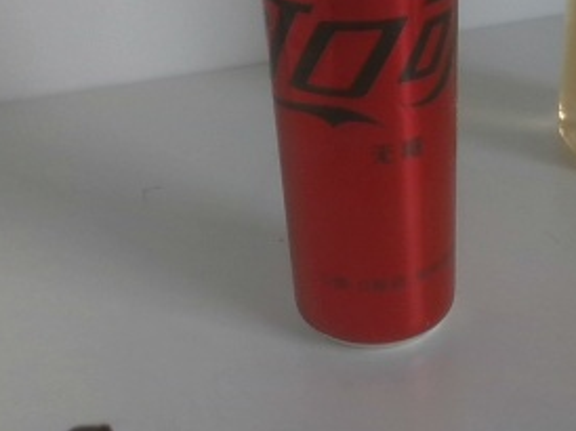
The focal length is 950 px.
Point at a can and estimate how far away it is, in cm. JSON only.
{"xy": [358, 93], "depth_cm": 25.9}
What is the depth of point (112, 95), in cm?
52.0
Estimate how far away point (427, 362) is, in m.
0.320
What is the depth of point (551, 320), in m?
0.337
